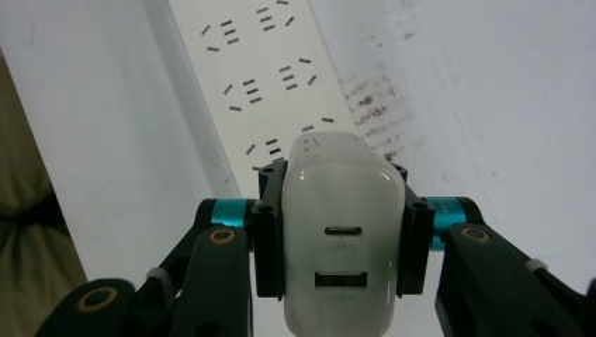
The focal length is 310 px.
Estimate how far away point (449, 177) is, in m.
0.230
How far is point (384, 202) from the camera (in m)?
0.075
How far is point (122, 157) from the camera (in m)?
0.224
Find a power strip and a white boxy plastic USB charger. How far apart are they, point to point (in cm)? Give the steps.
Power strip: pixel (253, 40), depth ≈ 20.0 cm
White boxy plastic USB charger: pixel (345, 191), depth ≈ 7.5 cm
Difference in the image plane ≈ 9.9 cm
Depth difference = 20.0 - 7.5 = 12.5 cm
Distance = √(difference in the image plane² + depth difference²) = √(9.9² + 12.5²) = 15.9 cm
